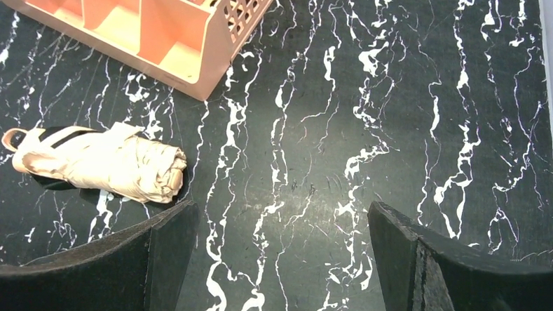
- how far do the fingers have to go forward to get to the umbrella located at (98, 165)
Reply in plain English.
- Along where the gripper points, the separation between its tips and the umbrella located at (98, 165) is 12.0 centimetres.
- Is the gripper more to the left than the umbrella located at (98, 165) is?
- no
